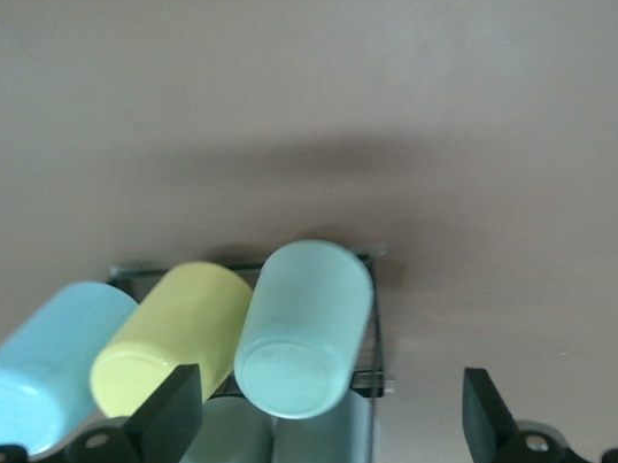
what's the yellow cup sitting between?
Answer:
The yellow cup is between a light blue cup and a mint cup.
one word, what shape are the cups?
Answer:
Cylindrical
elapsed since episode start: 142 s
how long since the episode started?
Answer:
142 s
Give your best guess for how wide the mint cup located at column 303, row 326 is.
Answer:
approximately 2.4 in
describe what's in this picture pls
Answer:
Several pastel plastic cups sit on a dark wire rack against a plain pale surface, with black gripper fingers at the bottom edge.
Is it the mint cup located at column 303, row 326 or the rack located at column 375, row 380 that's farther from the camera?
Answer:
the rack
